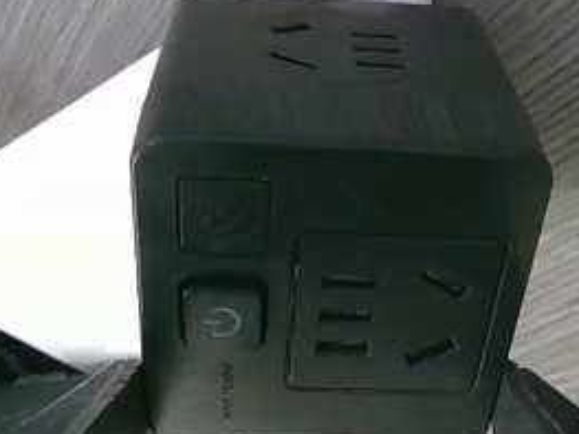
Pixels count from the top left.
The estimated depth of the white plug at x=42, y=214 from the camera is 20 cm.
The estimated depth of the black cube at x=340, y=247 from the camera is 12 cm.
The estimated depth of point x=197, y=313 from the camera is 13 cm.
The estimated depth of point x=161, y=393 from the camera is 14 cm.
